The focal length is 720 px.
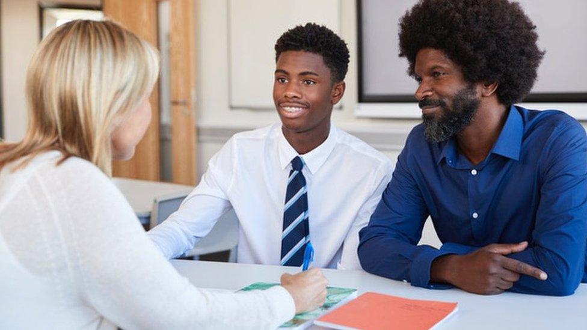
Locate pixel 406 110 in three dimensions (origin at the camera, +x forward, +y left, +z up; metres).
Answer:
(4.39, -0.70, 0.33)

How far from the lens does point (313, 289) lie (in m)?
1.37

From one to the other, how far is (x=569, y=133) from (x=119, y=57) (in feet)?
3.57

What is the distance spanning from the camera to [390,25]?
4434mm

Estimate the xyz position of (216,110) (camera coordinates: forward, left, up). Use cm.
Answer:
(570, 61, 43)

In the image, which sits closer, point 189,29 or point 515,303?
point 515,303

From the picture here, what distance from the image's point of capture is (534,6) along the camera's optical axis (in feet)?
12.6

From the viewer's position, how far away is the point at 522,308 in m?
1.42

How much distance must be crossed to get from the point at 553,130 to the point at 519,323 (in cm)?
59

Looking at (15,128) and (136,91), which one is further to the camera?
(15,128)

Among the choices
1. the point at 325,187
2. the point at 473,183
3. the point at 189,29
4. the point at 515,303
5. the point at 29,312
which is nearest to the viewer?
the point at 29,312

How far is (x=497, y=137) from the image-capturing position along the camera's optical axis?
1.82 meters

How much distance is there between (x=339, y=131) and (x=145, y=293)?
131 centimetres

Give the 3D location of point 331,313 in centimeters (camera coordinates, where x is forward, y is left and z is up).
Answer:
(134, -7, -28)

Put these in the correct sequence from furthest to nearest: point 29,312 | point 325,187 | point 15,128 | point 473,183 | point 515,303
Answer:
point 15,128 > point 325,187 > point 473,183 > point 515,303 > point 29,312

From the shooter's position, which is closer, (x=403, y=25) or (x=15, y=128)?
(x=403, y=25)

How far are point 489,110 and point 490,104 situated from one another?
2 cm

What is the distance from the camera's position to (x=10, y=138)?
30.1ft

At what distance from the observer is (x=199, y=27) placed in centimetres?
571

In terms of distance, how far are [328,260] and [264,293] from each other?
86 cm

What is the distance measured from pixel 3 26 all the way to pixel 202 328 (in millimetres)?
8938

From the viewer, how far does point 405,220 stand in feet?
6.14

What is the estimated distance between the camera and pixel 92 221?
105cm
